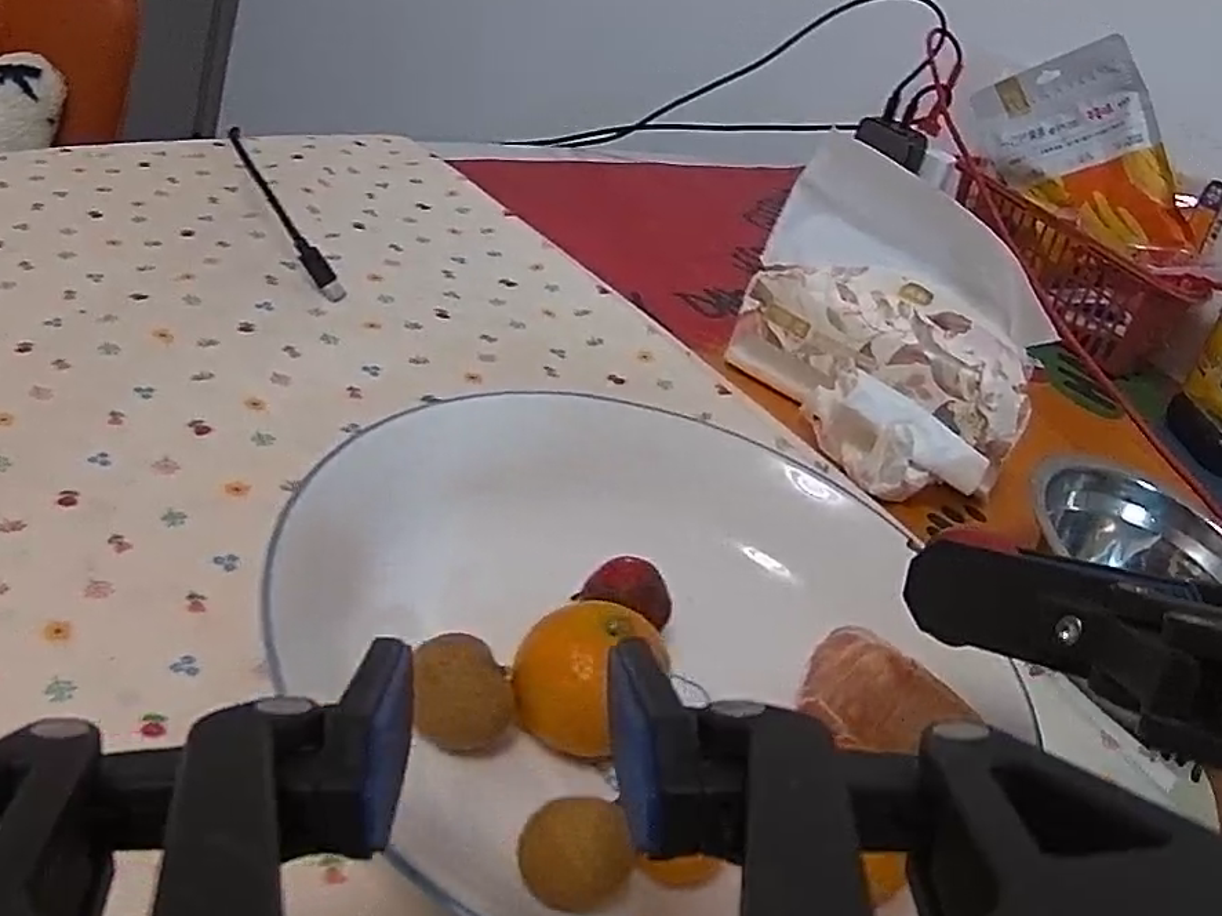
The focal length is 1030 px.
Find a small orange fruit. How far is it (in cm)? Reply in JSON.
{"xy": [562, 658], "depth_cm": 23.2}
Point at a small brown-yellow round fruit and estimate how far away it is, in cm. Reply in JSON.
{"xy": [577, 858], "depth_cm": 20.1}
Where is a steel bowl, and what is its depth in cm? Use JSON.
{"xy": [1097, 509], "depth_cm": 36.4}
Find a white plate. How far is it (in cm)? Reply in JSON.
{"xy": [461, 516], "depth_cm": 29.0}
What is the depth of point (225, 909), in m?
0.066
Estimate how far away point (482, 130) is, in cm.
126.9
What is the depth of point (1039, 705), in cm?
30.2
